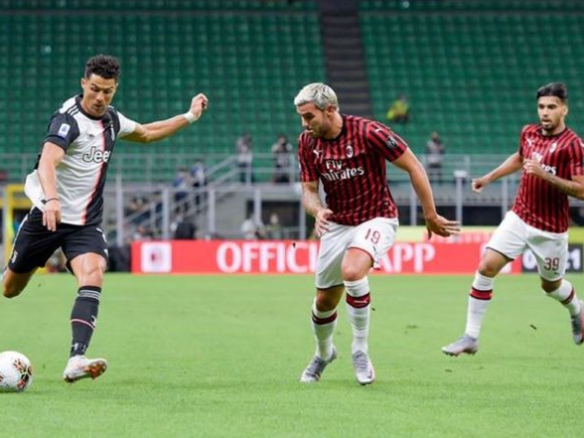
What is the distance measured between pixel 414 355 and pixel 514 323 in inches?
333

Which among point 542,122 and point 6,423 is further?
point 542,122

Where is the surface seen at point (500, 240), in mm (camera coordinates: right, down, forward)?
(1889, 198, 23368)

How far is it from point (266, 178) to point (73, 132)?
55935 mm

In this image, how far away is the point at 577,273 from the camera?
2425 inches

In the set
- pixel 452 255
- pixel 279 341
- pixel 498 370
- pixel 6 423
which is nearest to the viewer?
pixel 6 423

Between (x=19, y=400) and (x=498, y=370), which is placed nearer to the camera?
(x=19, y=400)

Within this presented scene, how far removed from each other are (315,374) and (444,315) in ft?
51.2

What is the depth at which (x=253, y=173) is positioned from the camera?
73.3 meters

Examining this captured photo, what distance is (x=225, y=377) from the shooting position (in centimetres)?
1909

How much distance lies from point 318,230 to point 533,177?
17.2ft

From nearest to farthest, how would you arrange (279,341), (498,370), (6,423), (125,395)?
(6,423)
(125,395)
(498,370)
(279,341)

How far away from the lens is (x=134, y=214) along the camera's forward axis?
66482 mm

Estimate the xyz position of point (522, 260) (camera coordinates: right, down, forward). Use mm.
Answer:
(5542, 1001, 61777)

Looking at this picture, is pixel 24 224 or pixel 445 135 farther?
pixel 445 135

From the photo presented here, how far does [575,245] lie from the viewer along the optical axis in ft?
204

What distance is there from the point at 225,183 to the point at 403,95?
7564 millimetres

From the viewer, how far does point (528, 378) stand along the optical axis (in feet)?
62.4

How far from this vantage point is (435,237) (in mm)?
62517

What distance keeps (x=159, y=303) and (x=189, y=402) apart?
2314cm

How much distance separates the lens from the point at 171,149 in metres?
77.5

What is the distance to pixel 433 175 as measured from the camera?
6802cm

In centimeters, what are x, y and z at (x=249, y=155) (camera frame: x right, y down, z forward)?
(-112, -168, 6800)
